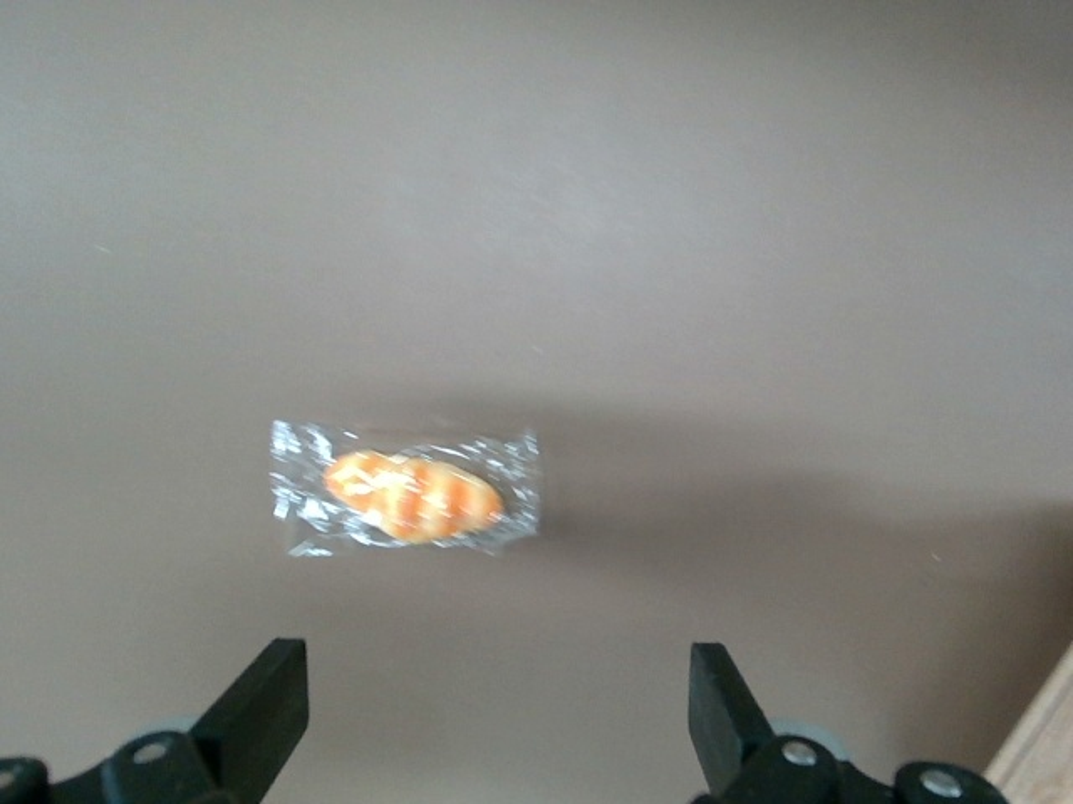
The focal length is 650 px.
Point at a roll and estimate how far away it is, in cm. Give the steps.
Location: (411, 494)
Edges: (271, 487), (539, 497)
Size in pixels = √((539 - 271)² + (497 - 487)²) = 268 px
Real size ≈ 21.1 cm
Distance from the camera = focal length × real size / size in pixels = 650 × 21.1 / 268 = 51.2 cm
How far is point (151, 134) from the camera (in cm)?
47.2
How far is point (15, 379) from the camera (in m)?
0.504
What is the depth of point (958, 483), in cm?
50.2
